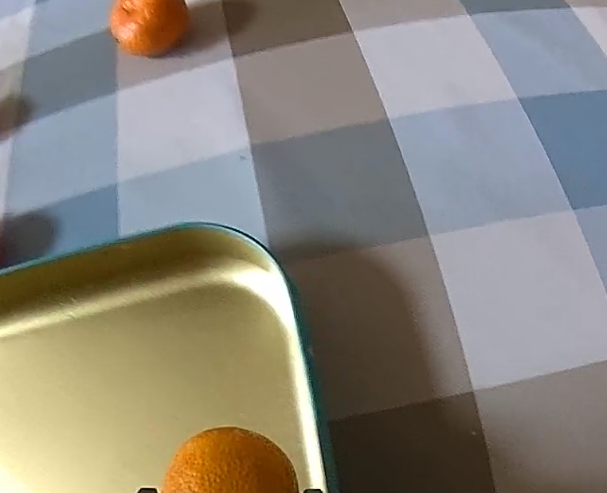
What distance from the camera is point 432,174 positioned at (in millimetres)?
250

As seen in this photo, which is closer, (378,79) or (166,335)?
(166,335)

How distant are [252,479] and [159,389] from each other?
0.343 ft

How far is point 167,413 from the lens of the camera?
21.0cm

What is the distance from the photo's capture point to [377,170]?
0.832 ft

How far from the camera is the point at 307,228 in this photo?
0.243m

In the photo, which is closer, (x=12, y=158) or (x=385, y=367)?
(x=385, y=367)

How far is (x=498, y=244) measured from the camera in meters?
0.229

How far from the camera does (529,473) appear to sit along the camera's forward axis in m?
0.185

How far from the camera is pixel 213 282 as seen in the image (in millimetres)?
231

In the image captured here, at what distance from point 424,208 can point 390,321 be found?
0.052 m

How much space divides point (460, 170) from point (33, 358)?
0.197m

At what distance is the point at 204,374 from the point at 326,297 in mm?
55

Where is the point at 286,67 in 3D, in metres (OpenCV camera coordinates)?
(-0.007, -0.091, 0.293)

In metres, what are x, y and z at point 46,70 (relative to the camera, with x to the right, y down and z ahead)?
(-0.150, -0.112, 0.326)

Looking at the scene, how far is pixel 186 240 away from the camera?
216 mm

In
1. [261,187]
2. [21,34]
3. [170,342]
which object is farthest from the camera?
[21,34]

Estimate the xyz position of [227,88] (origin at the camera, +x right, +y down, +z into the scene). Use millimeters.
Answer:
(-36, -80, 291)

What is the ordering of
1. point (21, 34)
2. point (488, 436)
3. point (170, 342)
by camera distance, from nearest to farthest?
point (488, 436) → point (170, 342) → point (21, 34)

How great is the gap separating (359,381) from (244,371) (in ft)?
0.139

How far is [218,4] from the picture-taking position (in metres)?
0.330

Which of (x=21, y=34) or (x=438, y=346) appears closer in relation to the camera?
(x=438, y=346)

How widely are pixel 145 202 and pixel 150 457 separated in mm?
115
